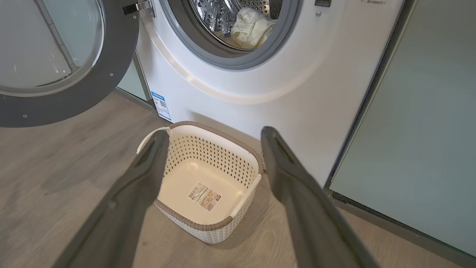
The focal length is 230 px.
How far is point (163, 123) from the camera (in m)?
0.881
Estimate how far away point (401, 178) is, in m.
0.398
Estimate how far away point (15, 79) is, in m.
0.436
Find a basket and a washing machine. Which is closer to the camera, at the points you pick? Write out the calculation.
Basket: pixel (213, 172), depth ≈ 67.5 cm
Washing machine: pixel (43, 8), depth ≈ 42.9 cm
Comparison: 42.9 < 67.5
Answer: washing machine
